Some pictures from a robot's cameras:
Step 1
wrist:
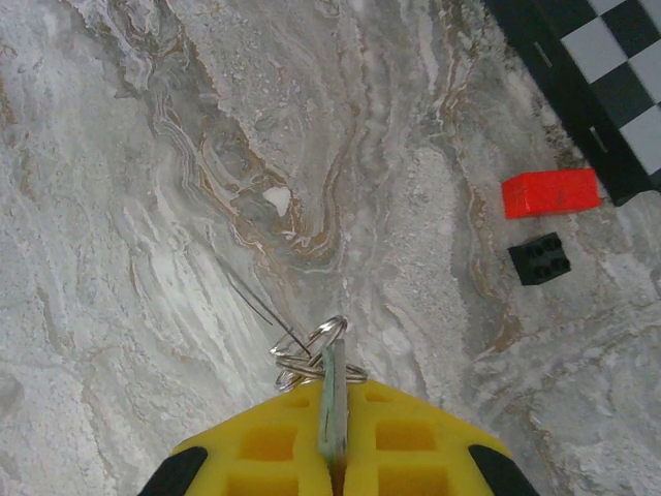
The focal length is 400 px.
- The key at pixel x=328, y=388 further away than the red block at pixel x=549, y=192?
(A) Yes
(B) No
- (B)
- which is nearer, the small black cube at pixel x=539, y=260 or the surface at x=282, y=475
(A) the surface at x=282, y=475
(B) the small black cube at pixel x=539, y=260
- (A)
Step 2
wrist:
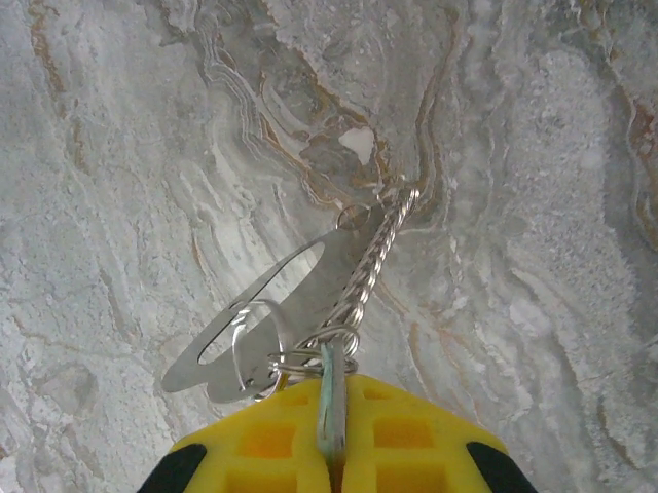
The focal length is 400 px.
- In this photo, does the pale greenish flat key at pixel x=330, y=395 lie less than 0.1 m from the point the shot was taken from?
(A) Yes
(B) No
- (A)
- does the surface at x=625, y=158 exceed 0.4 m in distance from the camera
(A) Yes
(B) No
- (B)
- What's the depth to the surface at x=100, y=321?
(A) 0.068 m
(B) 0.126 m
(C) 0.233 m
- (C)
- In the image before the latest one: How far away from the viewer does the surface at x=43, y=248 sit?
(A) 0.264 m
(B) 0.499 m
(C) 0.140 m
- (A)
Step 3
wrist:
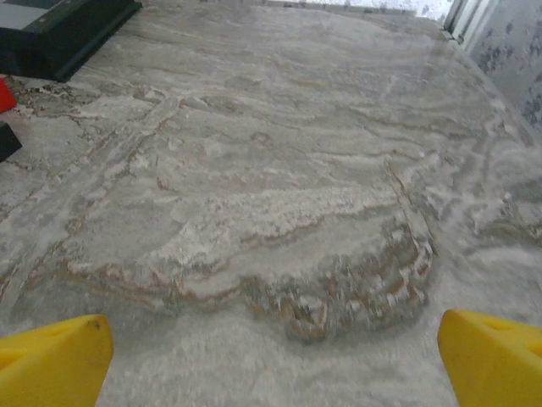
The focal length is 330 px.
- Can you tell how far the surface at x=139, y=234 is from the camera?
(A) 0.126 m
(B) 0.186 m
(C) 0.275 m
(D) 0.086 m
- (B)
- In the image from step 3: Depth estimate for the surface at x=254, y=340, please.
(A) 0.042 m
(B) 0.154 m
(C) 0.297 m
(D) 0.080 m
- (B)
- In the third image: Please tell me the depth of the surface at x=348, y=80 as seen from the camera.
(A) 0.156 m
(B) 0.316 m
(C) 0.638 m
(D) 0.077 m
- (B)
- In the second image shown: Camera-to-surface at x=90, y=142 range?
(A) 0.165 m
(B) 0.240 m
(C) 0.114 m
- (B)
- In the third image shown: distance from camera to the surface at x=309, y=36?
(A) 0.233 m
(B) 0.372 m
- (B)
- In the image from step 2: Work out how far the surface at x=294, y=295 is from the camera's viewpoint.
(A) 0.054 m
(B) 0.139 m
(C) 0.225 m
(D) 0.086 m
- (C)
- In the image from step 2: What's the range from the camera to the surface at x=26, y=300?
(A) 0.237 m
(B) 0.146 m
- (A)
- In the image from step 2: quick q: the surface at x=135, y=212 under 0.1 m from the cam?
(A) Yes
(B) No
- (B)
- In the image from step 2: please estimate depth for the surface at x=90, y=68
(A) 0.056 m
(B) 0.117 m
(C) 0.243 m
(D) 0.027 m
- (C)
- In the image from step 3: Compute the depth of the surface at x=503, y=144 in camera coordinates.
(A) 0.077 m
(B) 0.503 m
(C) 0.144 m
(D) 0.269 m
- (D)
